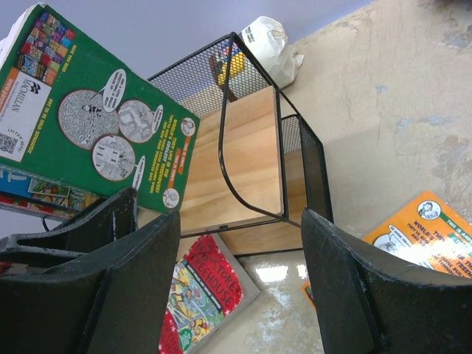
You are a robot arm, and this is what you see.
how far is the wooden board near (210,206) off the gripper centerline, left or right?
The lateral move that lines the hand up with the wooden board near (210,206) is 33 millimetres left.

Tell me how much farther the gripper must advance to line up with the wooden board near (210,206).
In the gripper's forward direction, the gap from the tips to the wooden board near (210,206) measures 100 millimetres.

